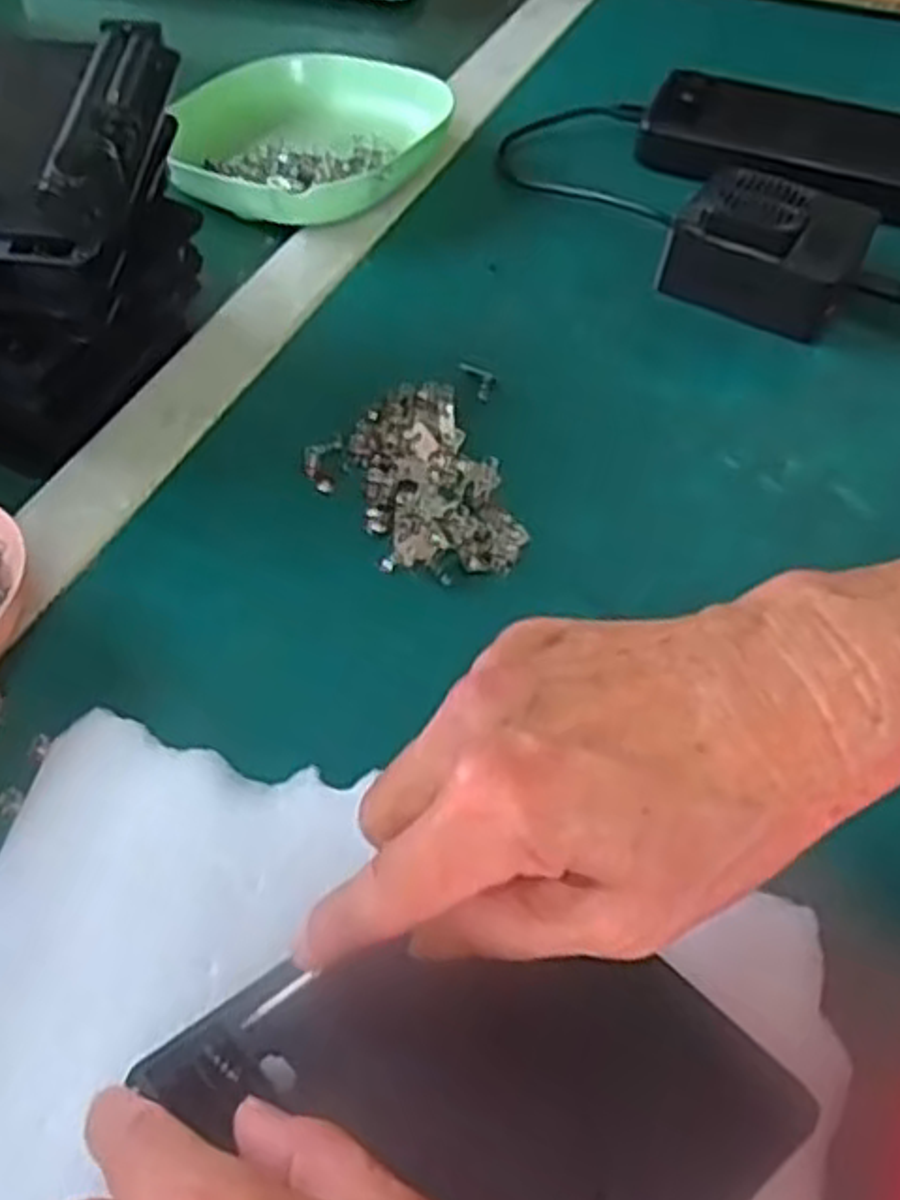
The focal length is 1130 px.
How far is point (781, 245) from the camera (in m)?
0.497
